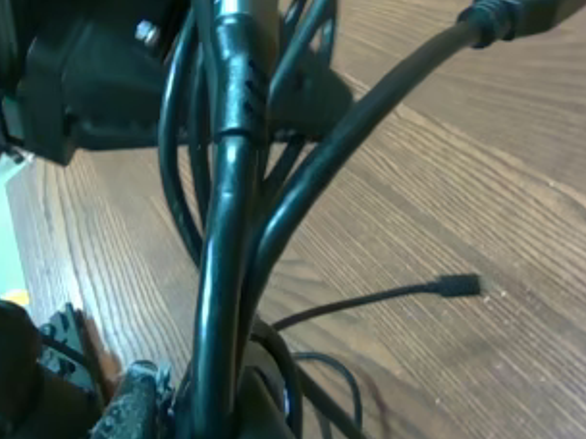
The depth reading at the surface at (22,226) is 81.3 centimetres.
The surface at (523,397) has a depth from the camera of 37.8 centimetres.
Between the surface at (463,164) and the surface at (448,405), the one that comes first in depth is the surface at (448,405).
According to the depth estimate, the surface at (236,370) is 8.0 centimetres from the camera.
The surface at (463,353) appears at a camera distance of 41.1 centimetres.
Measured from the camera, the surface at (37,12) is 13.6 centimetres away.
